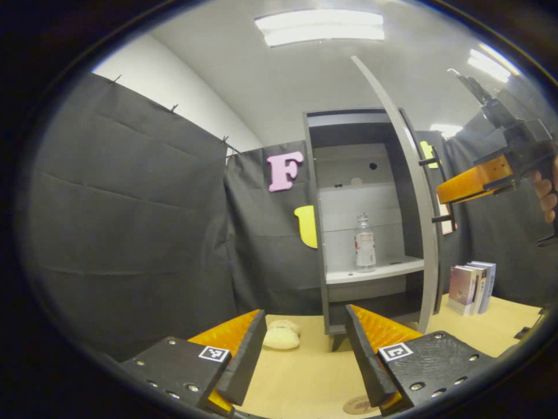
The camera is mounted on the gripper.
Input: I'd like to know which is nearer the camera: the spot at <303, 268> or the spot at <343, 160>.
Output: The spot at <343, 160>.
Input: Tell me the distance from the viewpoint to the spot at <303, 93>. Measure in centimeters.
Output: 219 cm.
Input: Compute the depth of the spot at <161, 218> in camera coordinates. Measure in centimeters.
Output: 81 cm.
Input: Report the depth value at the spot at <178, 103>. Measure in centimeters.
Output: 143 cm.
Input: From this vantage point, how far off is the spot at <314, 306> in centimeters?
Output: 106 cm.
Input: distance the spot at <161, 218> and the spot at <303, 93>
Measure in centimeters.
Output: 255 cm.
Input: At what distance from the camera does the spot at <295, 196> appear in centimeters?
Output: 118 cm.
Input: How far apart, point to point, are the spot at <295, 196> and the spot at <314, 306> in centimeters?
Output: 84 cm.
